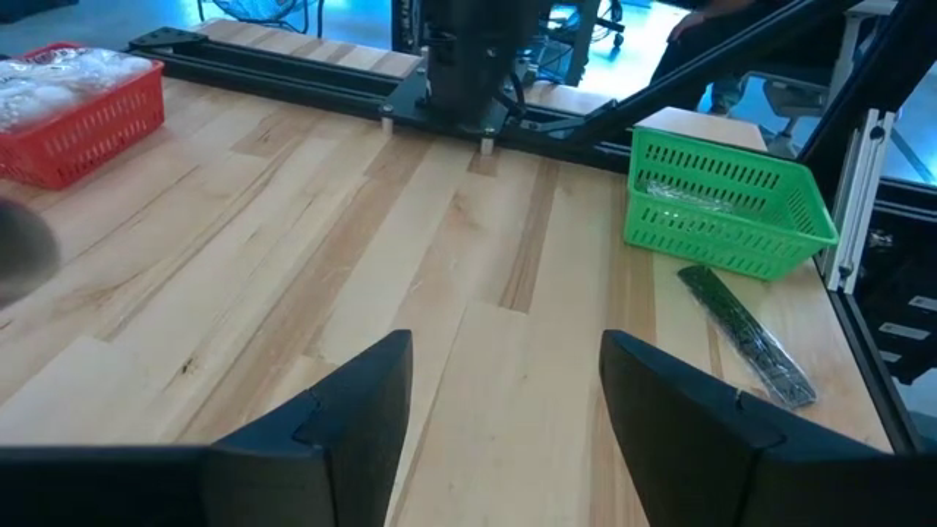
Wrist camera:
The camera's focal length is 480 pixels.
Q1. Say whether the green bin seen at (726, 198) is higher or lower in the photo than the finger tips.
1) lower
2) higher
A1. 2

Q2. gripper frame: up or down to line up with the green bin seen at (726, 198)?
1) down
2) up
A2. 1

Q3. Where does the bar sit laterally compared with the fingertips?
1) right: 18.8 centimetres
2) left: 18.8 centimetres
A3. 1

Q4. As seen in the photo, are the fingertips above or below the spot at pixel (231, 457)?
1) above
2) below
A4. 1

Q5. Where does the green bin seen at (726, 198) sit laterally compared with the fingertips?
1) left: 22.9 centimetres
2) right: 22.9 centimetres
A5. 2

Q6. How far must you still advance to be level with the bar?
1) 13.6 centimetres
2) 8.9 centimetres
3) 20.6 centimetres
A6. 3

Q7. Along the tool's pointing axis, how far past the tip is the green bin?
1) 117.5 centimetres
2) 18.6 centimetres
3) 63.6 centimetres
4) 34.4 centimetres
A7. 4

